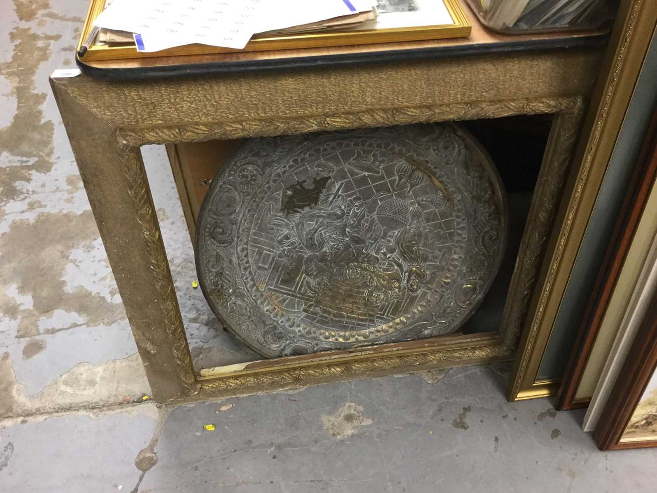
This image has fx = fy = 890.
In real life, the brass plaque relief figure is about 1.9 feet long.
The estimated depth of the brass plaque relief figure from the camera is 5.4 feet.
